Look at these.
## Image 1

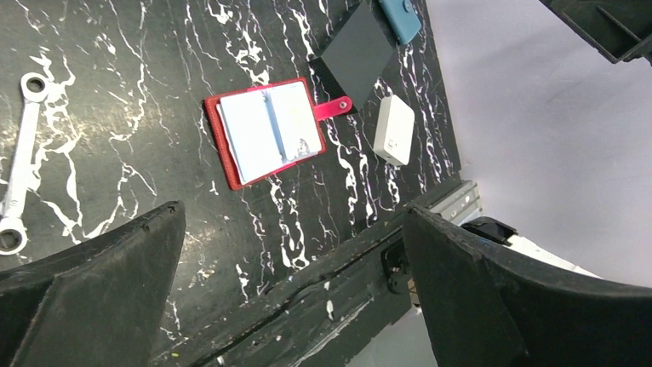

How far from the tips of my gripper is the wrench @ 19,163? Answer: 9.7 in, roughly.
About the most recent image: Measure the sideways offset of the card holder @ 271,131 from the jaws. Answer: Approximately 1.1 in to the left.
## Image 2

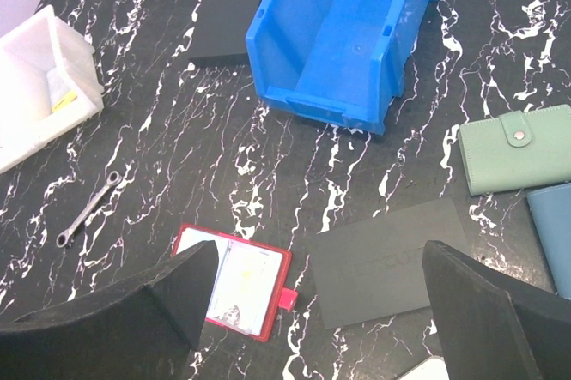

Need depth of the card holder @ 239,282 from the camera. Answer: Around 17.0 in.
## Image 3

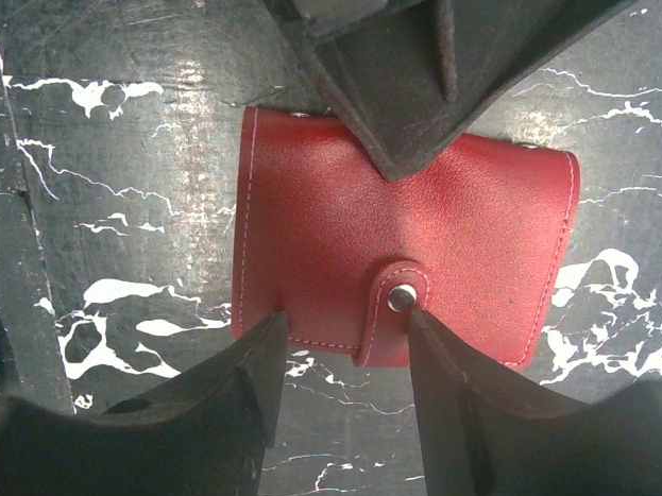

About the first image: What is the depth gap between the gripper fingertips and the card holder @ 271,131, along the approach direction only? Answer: Roughly 9.1 in ahead of the tips.
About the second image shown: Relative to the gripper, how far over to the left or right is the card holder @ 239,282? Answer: Should be 3.8 in to the left.
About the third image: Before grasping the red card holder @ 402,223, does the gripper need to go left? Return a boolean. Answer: False
